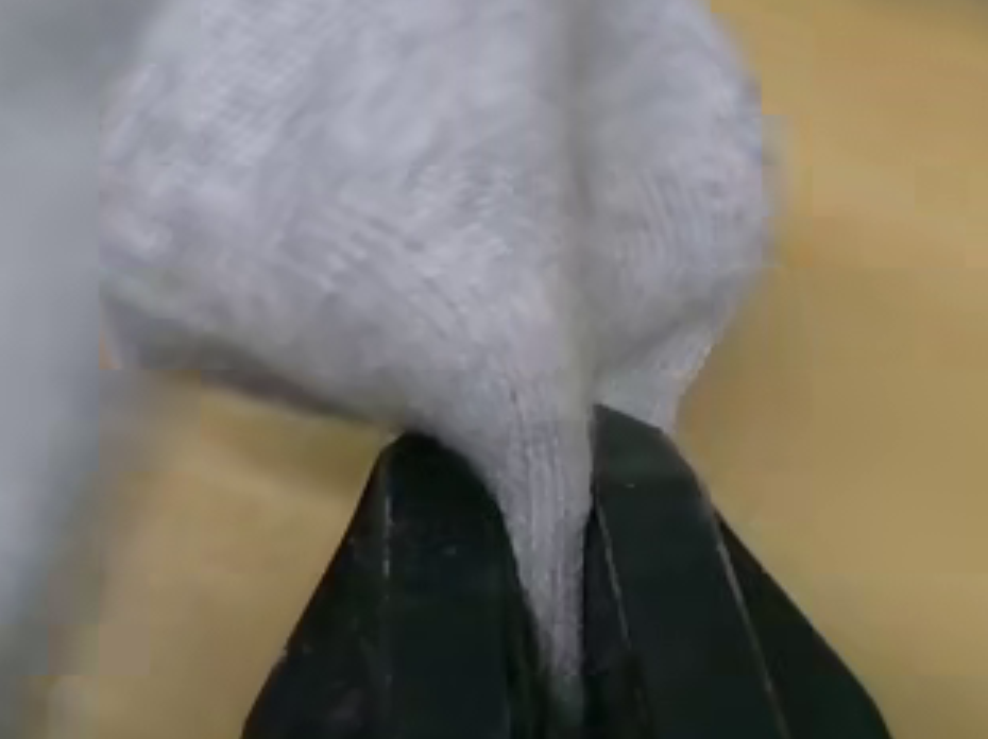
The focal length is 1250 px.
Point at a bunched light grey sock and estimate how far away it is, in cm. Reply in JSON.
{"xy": [438, 192], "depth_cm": 8.1}
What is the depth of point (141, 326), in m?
0.091
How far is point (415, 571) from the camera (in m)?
0.069
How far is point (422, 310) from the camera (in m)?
0.078
